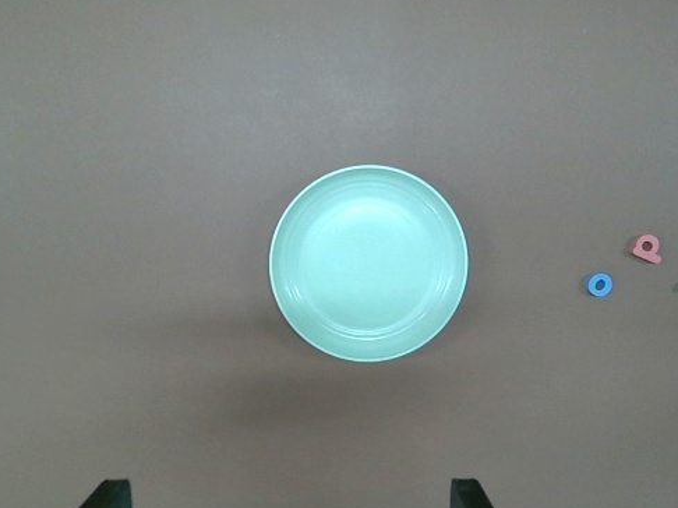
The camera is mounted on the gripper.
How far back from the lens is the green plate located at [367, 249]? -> Estimated at 556 mm.
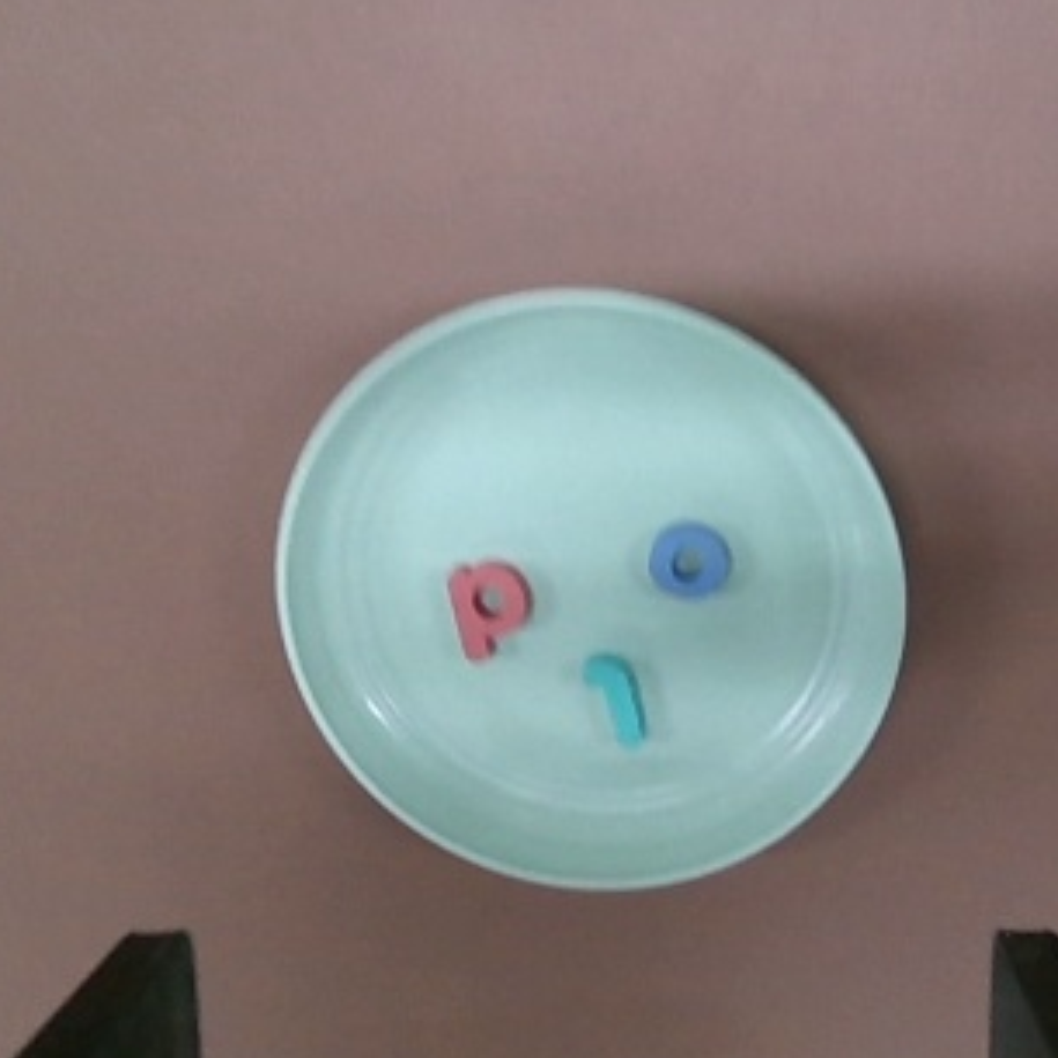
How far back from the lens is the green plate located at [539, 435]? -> Estimated at 428 mm.
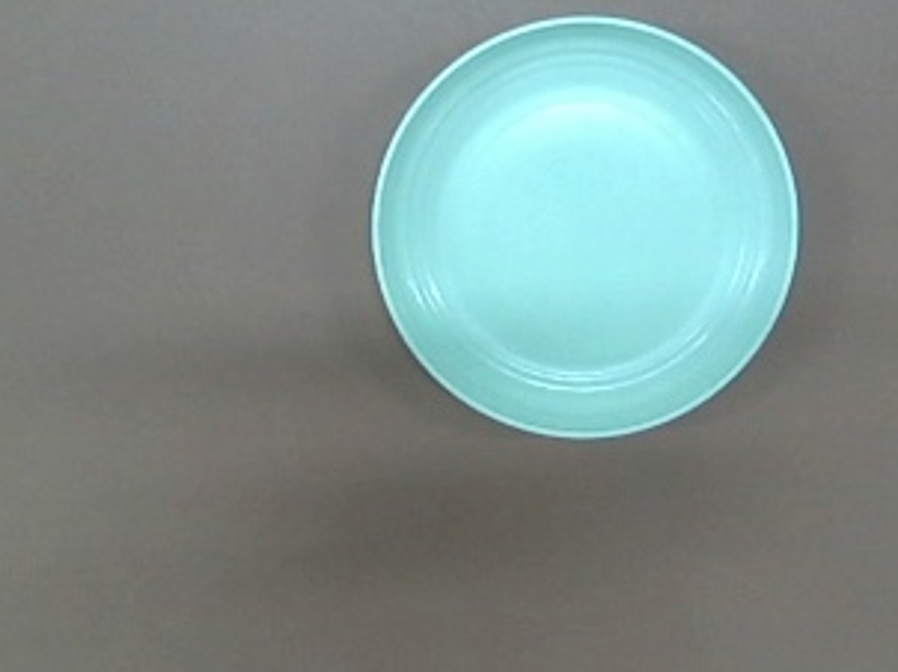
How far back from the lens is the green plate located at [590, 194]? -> Estimated at 553 mm.
